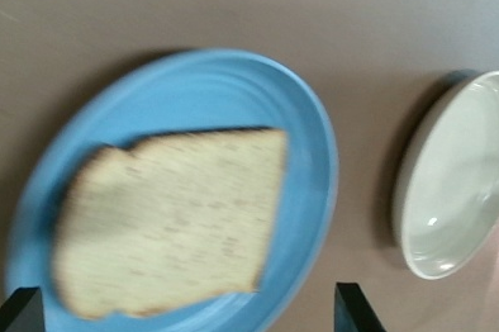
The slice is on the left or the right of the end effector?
left
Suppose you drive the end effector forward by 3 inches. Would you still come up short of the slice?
yes
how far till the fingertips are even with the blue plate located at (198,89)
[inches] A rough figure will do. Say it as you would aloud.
four inches
